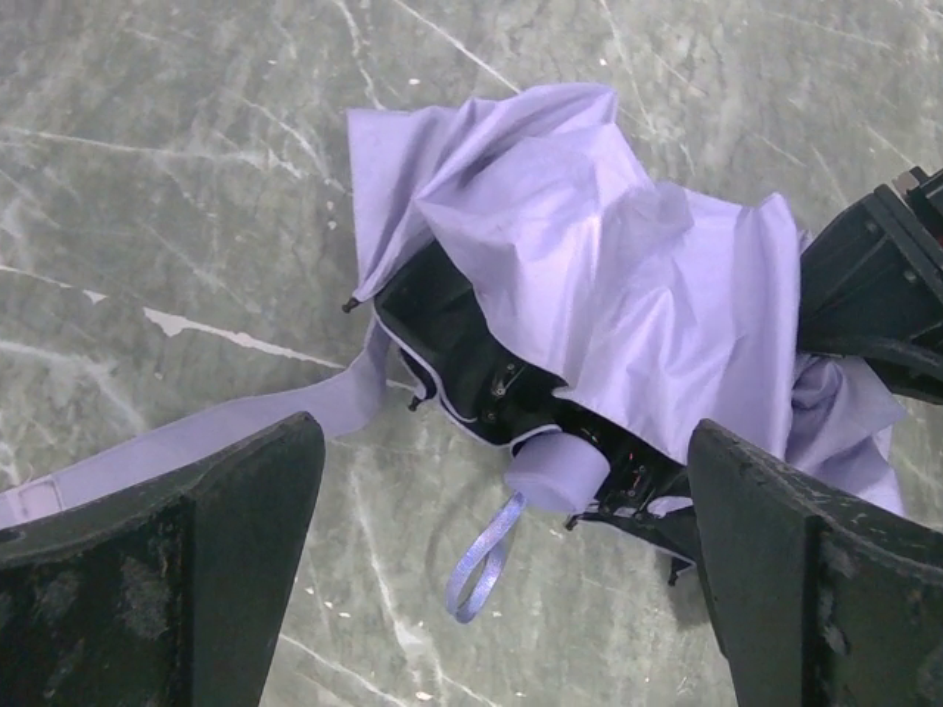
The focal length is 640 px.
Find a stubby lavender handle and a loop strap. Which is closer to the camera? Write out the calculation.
Stubby lavender handle: pixel (557, 472), depth ≈ 25.1 cm
Loop strap: pixel (482, 553), depth ≈ 30.6 cm
Compare the depths: 25.1 < 30.6
Closer to the camera: stubby lavender handle
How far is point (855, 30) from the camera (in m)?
0.393
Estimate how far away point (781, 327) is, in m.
0.239
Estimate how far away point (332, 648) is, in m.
0.292
